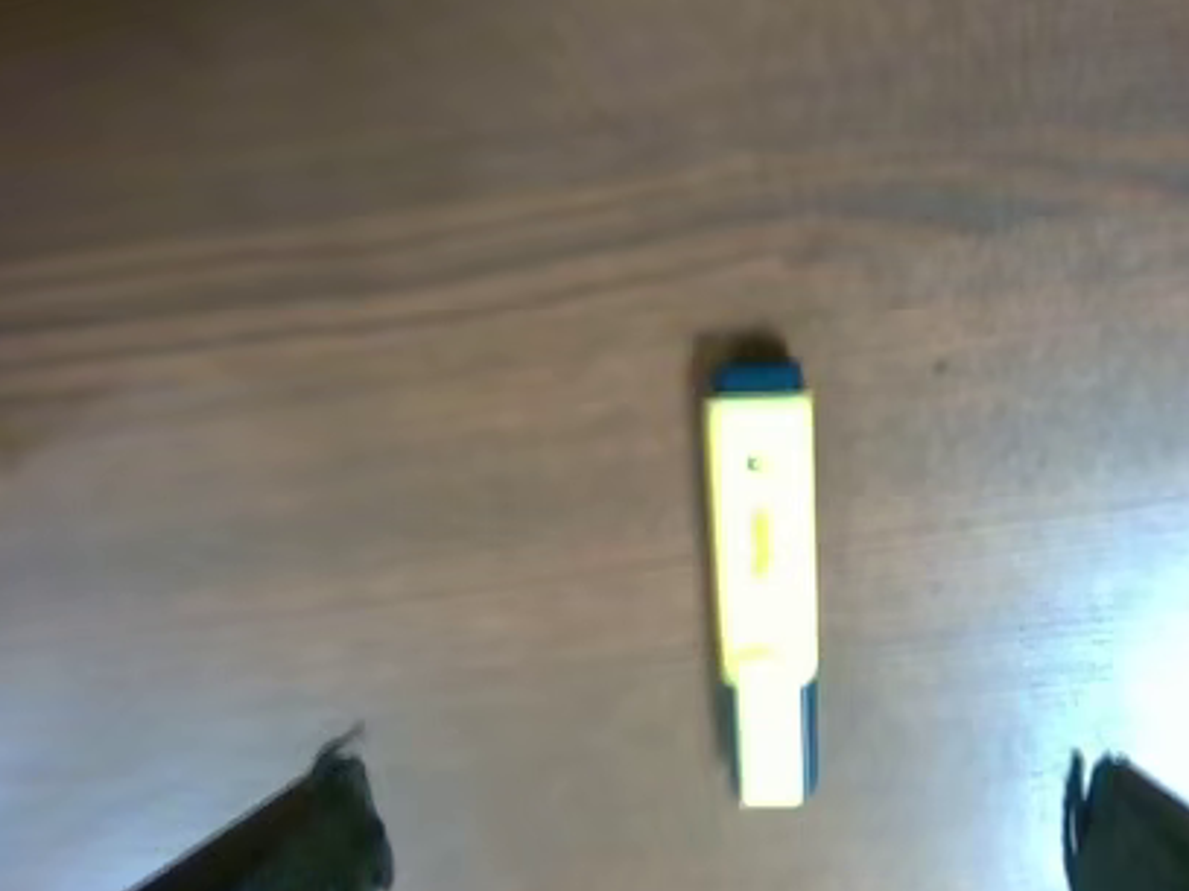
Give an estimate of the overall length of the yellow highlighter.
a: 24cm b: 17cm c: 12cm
c
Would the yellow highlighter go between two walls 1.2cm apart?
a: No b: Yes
a
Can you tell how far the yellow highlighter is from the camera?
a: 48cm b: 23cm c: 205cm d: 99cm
b
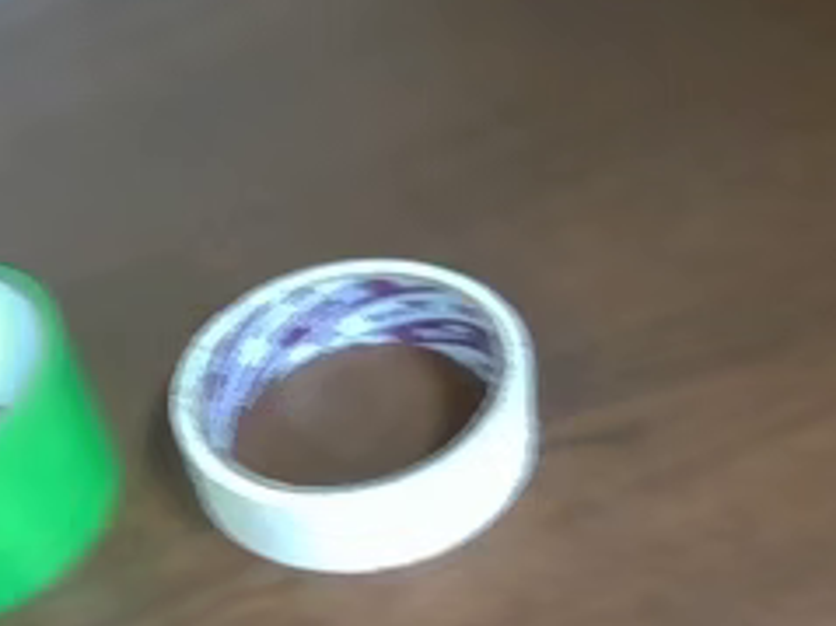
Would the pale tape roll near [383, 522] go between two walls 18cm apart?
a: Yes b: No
a
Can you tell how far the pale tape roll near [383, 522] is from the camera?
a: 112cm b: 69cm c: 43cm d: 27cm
d
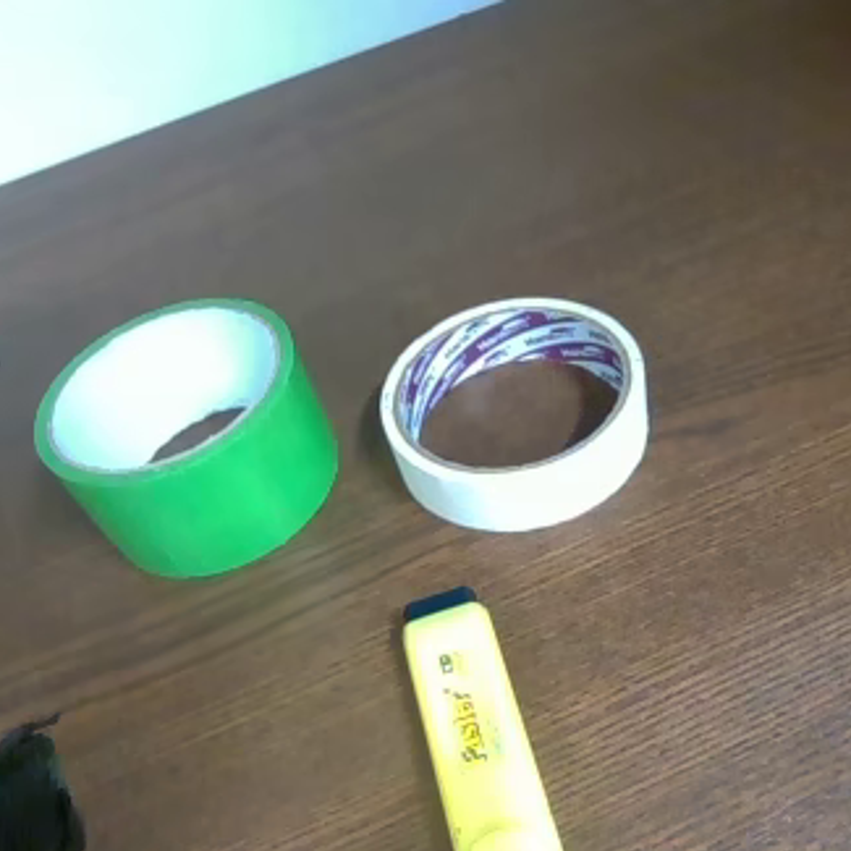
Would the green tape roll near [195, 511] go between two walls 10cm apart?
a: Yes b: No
a
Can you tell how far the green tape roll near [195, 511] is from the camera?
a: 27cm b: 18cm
a
